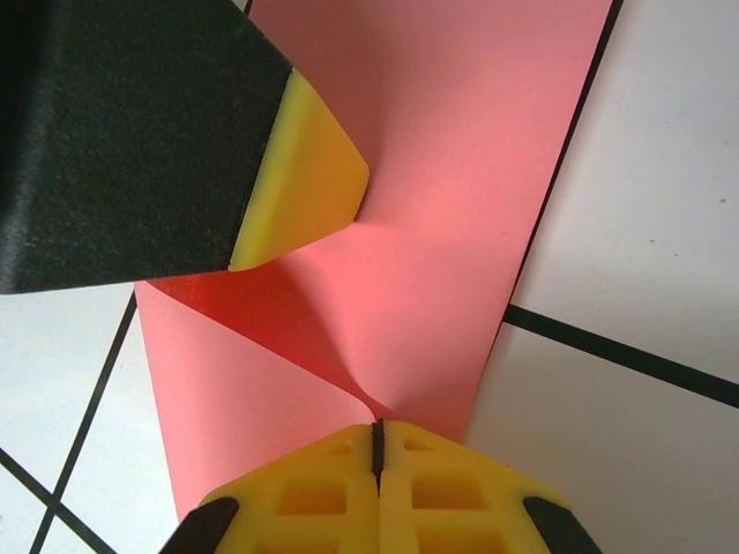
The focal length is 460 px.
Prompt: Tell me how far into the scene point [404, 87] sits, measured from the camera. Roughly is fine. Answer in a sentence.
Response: That's 0.11 m.

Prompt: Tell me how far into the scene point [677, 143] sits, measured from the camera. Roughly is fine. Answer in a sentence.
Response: That's 0.09 m.

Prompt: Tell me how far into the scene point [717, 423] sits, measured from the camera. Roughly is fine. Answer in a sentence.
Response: That's 0.08 m.

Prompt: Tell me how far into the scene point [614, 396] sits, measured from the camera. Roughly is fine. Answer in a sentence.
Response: That's 0.09 m.

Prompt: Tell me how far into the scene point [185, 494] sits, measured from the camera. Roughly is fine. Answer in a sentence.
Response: That's 0.12 m.

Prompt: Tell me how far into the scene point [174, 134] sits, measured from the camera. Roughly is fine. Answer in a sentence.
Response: That's 0.07 m.

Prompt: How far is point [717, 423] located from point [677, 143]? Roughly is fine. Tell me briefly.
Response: Just about 0.05 m.

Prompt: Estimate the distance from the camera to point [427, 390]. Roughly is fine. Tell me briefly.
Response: 0.10 m from the camera.

